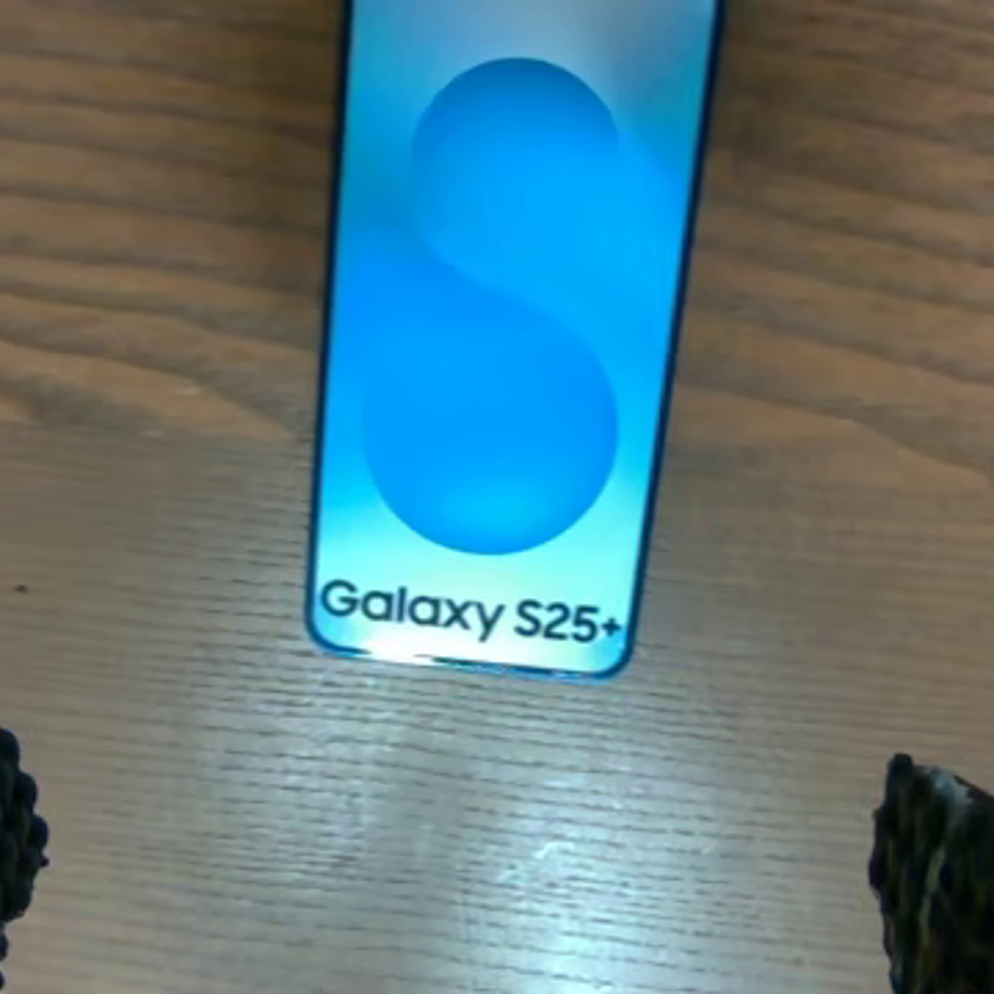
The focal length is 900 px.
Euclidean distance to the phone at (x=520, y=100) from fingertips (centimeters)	14.1
